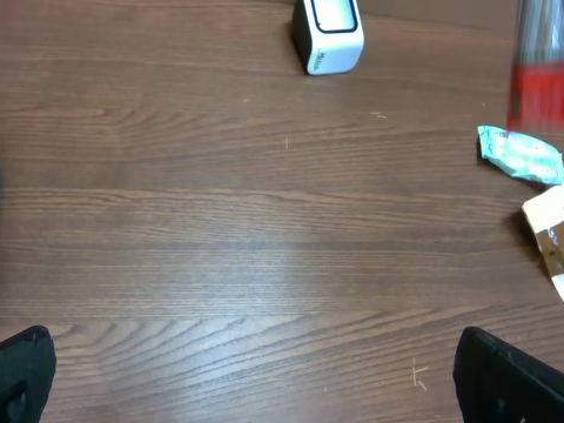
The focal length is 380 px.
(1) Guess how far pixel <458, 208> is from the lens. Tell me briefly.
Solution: 58.1 centimetres, roughly.
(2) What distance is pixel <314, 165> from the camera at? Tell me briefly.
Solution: Looks like 54.7 centimetres.
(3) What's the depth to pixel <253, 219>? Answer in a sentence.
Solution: Pixel <253, 219> sits about 48.7 centimetres away.
